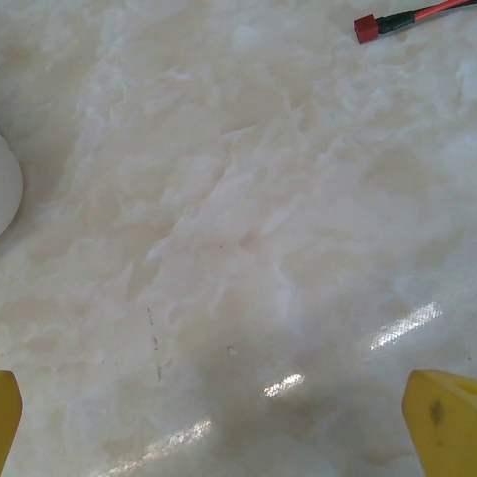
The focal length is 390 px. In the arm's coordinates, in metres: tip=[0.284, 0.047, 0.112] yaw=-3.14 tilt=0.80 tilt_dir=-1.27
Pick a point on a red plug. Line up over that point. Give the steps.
Red plug: pixel (365, 25)
Spot straight below the gripper: (272, 376)
Offset right in the picture ~ 0.063 m
Offset up in the picture ~ 0.189 m
Picture right, in the arm's axes = (cos(yaw), sin(yaw)) = (cos(-3.14), sin(-3.14)) = (-1.000, -0.002)
Picture up, in the arm's axes = (-sin(yaw), cos(yaw)) = (0.002, -1.000)
Move = offset right * picture right + offset up * picture up = 0.063 * (-1.000, -0.002) + 0.189 * (0.002, -1.000) = (-0.063, -0.189) m
Goal = tip + move = (0.284, 0.047) + (-0.063, -0.189) = (0.221, -0.142) m
Distance to move = sqrt((-0.063)**2 + (-0.189)**2) = 0.199 m
Lined up already (within 0.02 m)? 0.199 >= 0.02, so no
